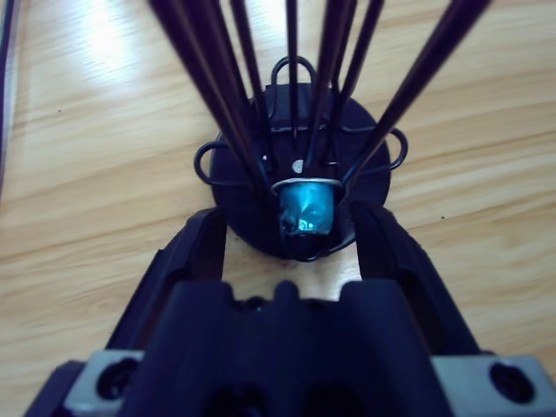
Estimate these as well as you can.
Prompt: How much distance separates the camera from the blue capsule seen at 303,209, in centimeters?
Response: Roughly 12.1 centimeters.

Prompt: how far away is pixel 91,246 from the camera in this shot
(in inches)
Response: Roughly 6.4 inches.

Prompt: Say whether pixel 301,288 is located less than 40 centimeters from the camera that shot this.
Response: Yes.

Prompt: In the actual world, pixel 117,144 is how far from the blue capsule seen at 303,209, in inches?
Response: Roughly 5.4 inches.

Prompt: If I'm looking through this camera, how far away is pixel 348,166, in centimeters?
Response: Roughly 15.5 centimeters.

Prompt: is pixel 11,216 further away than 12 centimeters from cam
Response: Yes.

